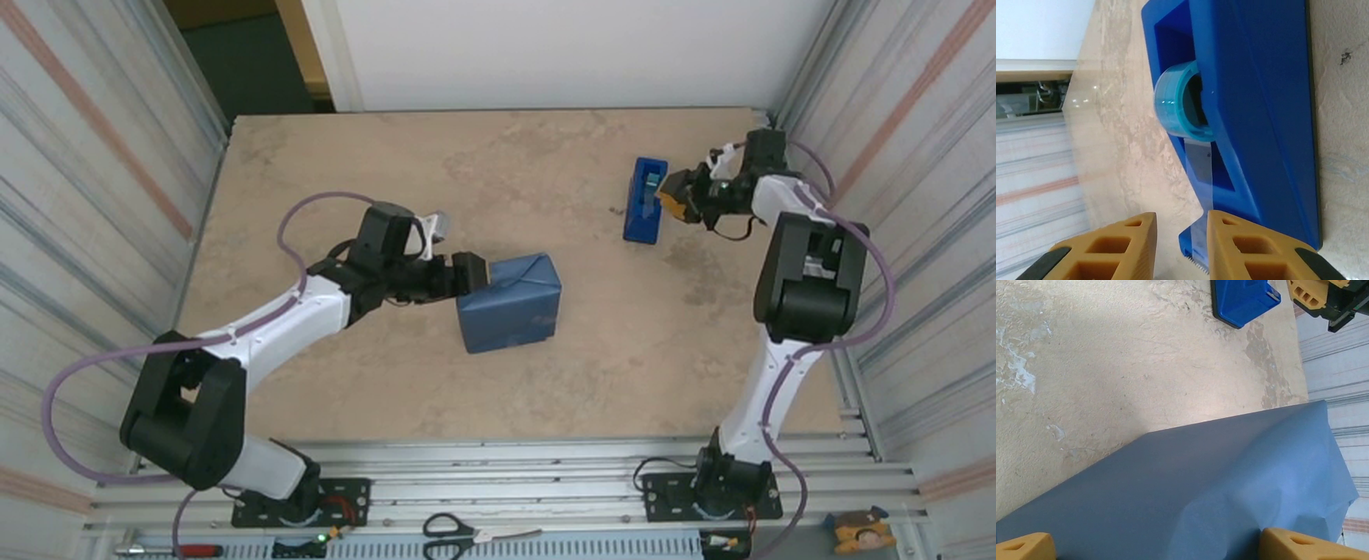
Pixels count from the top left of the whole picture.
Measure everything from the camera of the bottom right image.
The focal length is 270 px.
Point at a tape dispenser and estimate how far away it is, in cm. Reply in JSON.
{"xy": [1244, 297], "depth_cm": 32.2}
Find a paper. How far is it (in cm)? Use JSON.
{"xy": [1196, 507], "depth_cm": 8.6}
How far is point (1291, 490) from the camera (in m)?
0.107
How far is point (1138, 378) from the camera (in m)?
0.257
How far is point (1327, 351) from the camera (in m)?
0.594
